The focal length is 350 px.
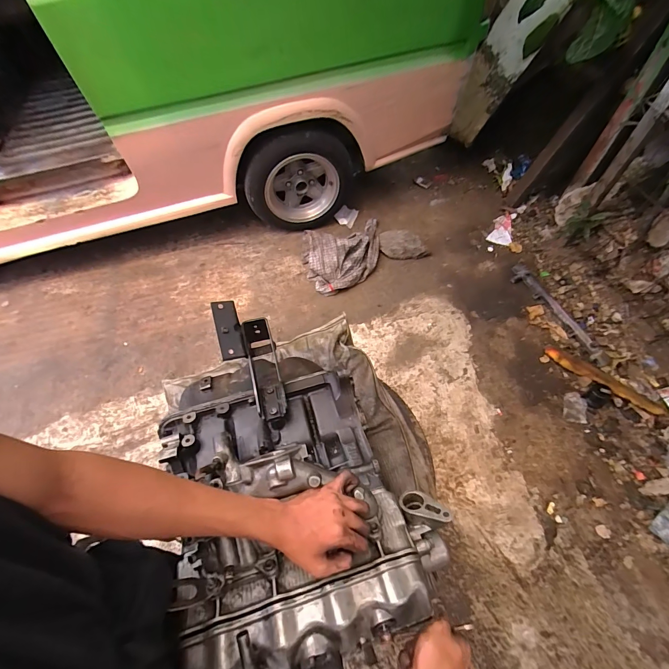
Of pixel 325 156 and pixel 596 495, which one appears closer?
pixel 596 495

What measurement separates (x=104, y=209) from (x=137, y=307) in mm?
428

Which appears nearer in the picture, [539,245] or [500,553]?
[500,553]

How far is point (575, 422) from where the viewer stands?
1293 millimetres

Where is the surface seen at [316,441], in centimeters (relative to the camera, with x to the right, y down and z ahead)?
(-3.2, 19.2, 62.2)

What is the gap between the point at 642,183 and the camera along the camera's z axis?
1.454 metres

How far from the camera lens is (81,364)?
1.428 m

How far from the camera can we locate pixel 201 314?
60.81 inches

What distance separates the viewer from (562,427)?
50.89 inches

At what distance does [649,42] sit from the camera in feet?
4.193

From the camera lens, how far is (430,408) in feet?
4.440

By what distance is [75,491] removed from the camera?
32.2cm

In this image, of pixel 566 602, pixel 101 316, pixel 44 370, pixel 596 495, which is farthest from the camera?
pixel 101 316

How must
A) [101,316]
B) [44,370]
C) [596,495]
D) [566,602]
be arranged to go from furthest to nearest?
[101,316] > [44,370] > [596,495] > [566,602]

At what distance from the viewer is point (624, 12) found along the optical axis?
1248 millimetres

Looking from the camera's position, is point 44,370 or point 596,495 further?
point 44,370

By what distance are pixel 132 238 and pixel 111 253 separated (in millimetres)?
146

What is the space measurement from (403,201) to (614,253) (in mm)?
986

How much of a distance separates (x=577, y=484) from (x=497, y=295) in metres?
0.794

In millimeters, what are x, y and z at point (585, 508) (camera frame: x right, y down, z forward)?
(835, 578, 1154)

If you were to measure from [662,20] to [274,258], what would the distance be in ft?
5.571

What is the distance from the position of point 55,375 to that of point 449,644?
1.632 meters

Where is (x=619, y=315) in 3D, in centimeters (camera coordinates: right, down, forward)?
(116.2, -7.9, 141.4)
